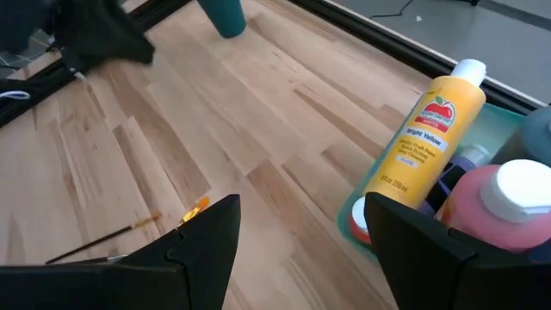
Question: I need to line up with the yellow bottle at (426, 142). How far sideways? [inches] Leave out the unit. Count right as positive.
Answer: 4.5

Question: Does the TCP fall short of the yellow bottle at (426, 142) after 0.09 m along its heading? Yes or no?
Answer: Yes

